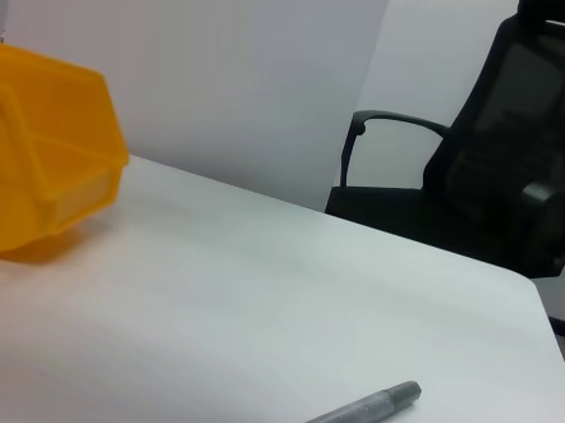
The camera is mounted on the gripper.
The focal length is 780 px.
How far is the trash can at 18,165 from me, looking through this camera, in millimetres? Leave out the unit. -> 488
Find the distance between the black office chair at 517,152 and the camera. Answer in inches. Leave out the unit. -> 87
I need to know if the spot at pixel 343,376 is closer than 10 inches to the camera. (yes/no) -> no
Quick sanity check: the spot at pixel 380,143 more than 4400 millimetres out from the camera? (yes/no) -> no
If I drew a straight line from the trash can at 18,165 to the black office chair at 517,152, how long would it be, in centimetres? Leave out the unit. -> 191
